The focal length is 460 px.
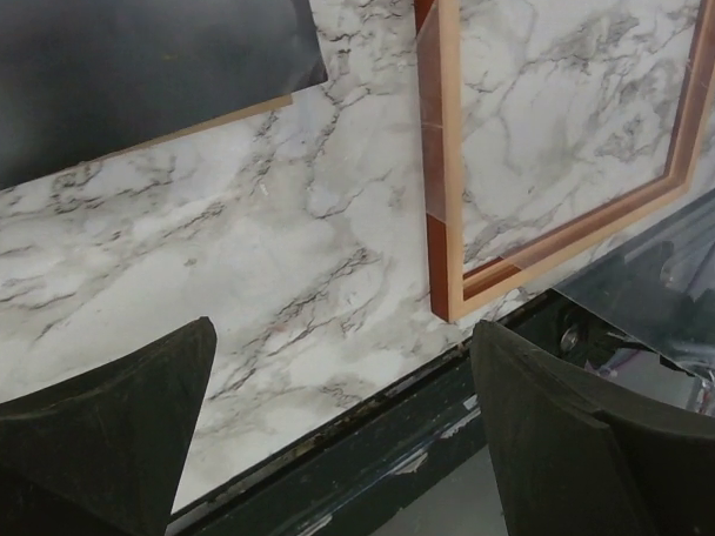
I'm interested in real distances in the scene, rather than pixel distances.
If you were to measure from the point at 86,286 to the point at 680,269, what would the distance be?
641 mm

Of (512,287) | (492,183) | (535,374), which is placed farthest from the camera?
(512,287)

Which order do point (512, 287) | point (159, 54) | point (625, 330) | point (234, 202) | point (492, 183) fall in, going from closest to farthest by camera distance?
point (159, 54), point (234, 202), point (492, 183), point (512, 287), point (625, 330)

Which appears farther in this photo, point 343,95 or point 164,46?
point 343,95

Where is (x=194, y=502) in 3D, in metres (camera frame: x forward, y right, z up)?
(0.282, -0.101, -0.145)

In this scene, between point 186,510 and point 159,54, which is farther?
point 186,510

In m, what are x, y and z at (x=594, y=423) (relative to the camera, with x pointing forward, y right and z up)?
(0.070, 0.037, -0.024)

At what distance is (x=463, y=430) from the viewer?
0.421 m

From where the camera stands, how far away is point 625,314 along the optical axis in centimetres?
47.1

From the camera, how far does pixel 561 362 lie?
103 mm

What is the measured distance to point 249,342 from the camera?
0.262m

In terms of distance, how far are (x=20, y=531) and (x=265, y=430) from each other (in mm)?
236

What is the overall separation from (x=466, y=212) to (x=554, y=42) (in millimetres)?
128

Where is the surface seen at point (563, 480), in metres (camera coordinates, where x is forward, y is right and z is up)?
(0.080, 0.037, -0.038)

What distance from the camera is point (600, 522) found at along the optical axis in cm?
7.0

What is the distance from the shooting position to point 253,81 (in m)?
0.206

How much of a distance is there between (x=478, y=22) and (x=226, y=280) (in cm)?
20.7

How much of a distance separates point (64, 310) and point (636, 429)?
0.718 ft

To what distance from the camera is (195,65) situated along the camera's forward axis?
19.3cm

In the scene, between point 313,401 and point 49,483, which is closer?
point 49,483

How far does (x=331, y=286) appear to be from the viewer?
0.279 metres

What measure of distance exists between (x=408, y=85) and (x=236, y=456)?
9.68 inches

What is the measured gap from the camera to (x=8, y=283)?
187 millimetres
